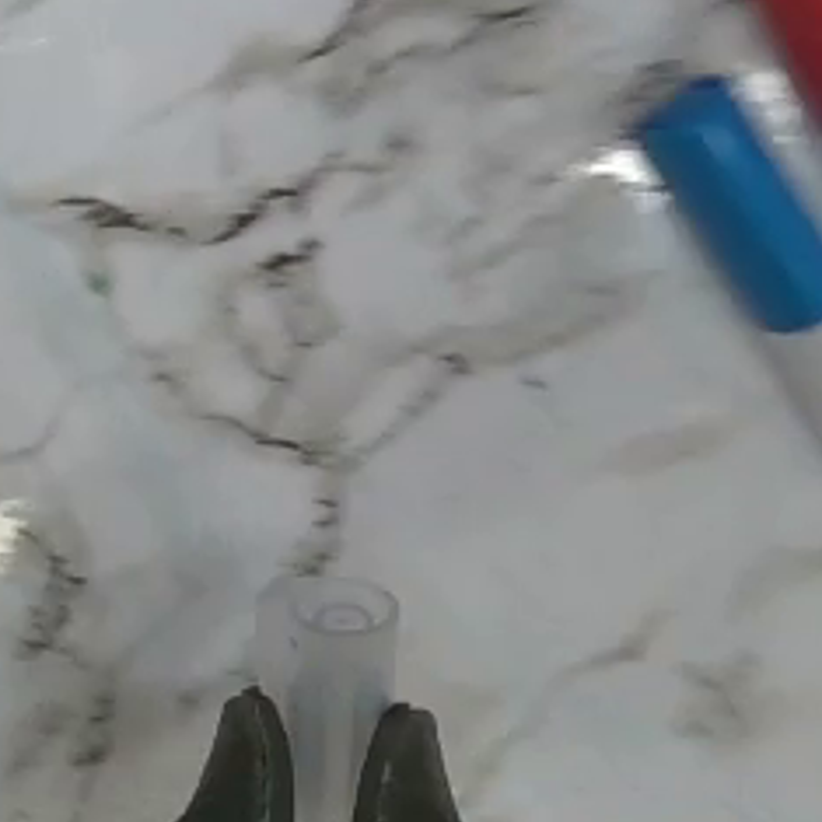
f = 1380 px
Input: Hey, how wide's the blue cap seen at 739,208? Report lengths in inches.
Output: It's about 0.5 in across.
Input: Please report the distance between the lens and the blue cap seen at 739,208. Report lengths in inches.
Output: Depth: 6.2 in.
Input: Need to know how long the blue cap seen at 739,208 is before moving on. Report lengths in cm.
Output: It comes to about 3.1 cm.
